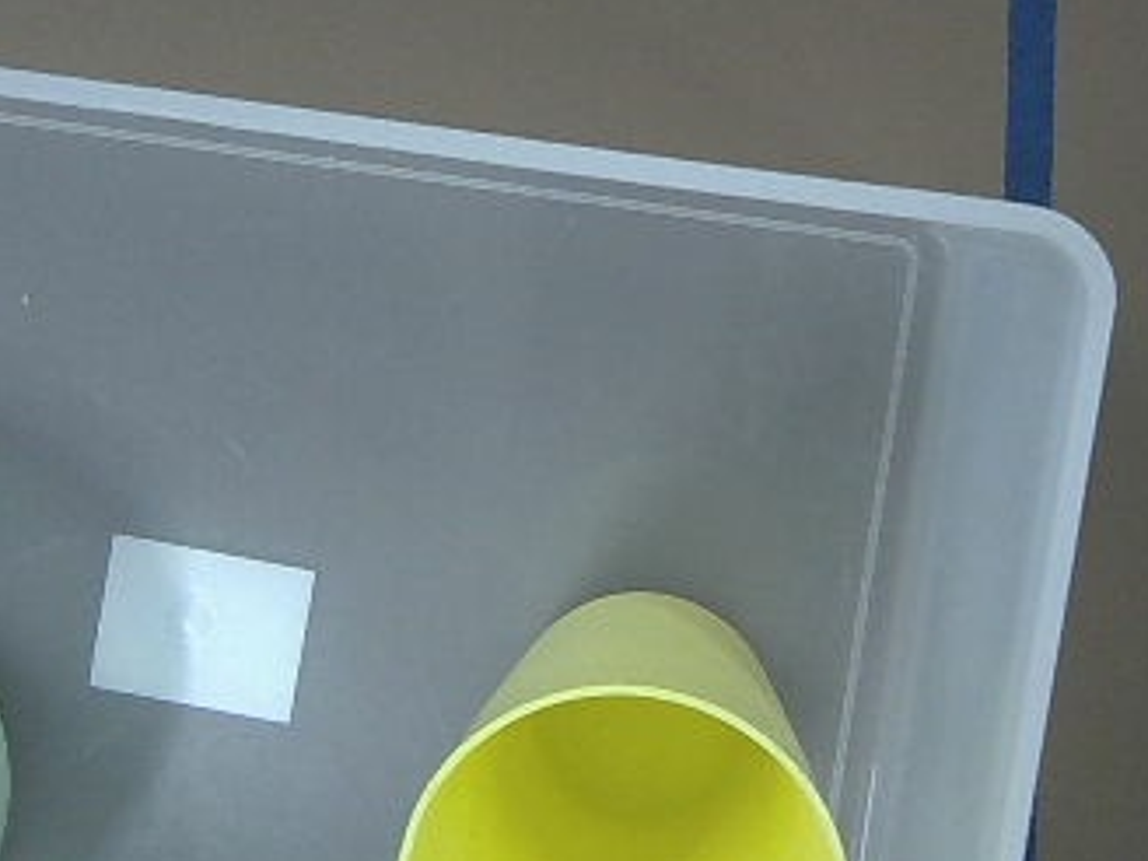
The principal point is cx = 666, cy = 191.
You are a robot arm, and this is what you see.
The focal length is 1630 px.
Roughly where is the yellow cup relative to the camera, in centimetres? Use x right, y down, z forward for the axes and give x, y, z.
(-0.9, 13.4, 33.3)
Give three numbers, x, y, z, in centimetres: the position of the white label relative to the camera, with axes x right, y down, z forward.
(-10.2, 9.5, 35.5)
